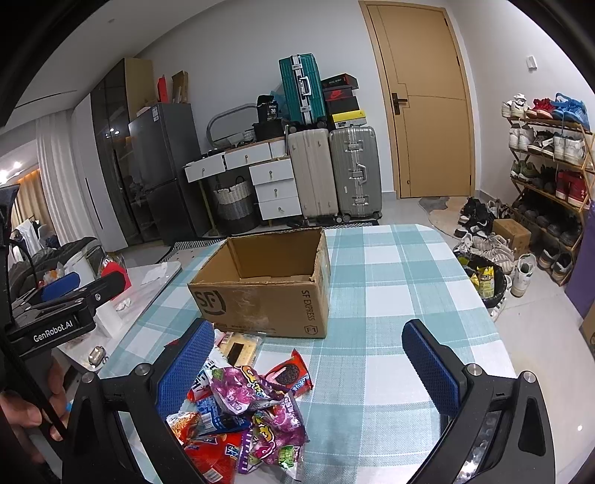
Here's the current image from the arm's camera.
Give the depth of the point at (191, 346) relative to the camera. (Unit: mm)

84 mm from the camera.

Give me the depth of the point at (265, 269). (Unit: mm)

That's 461 mm.

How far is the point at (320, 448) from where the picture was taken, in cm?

It's about 17.8 cm away.

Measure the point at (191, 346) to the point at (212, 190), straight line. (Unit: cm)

Roughly 222.5 cm in a straight line.

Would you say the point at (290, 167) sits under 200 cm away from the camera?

Yes.

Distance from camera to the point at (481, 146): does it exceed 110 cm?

Yes.

